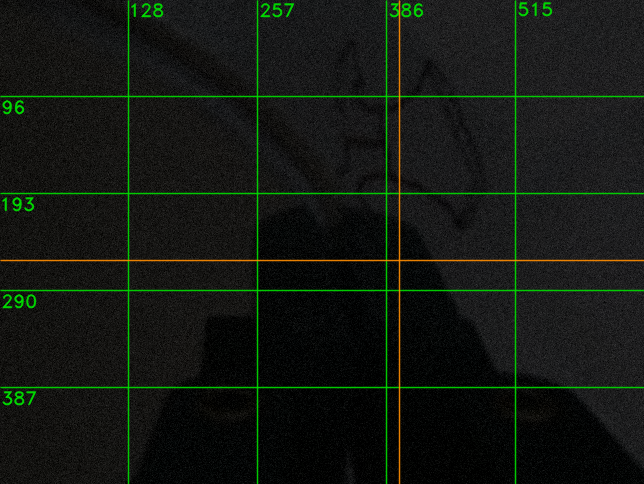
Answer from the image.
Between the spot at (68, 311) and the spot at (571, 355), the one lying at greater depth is the spot at (571, 355).
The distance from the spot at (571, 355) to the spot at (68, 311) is 16.3 centimeters.
